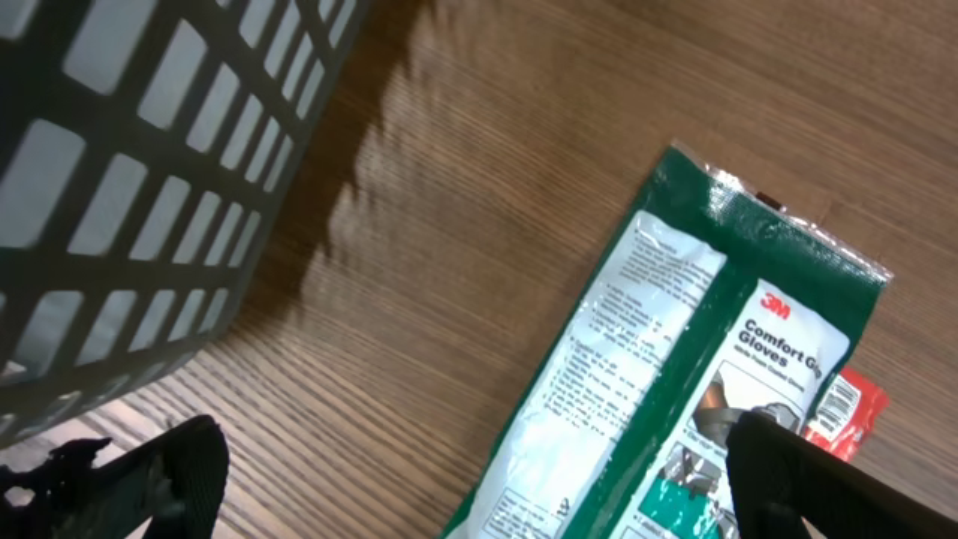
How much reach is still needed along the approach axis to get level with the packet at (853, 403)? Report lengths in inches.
5.0 inches.
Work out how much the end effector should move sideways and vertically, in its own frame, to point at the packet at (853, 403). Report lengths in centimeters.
19.8 centimeters to the right / 10.2 centimeters down.
